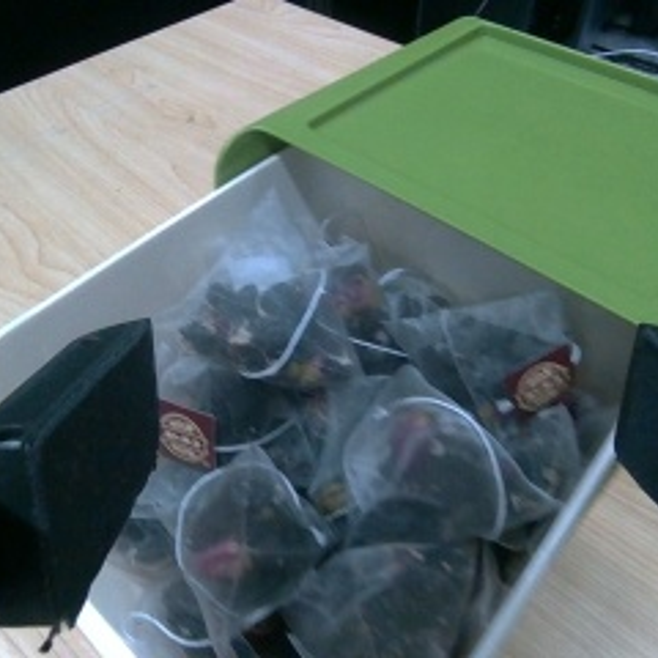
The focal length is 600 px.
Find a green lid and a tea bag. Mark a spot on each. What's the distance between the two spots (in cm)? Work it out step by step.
Green lid: pixel (620, 179), depth ≈ 17.6 cm
Tea bag: pixel (374, 607), depth ≈ 13.7 cm
Gap in the image plane ≈ 13.2 cm
Depth gap = 17.6 - 13.7 = 3.9 cm
Distance = √(gap in the image plane² + depth gap²) = √(13.2² + 3.9²) = 13.8 cm
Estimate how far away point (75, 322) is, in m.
0.166
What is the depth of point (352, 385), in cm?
16.1
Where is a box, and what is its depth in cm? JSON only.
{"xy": [500, 100], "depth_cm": 20.7}
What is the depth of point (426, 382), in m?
0.171
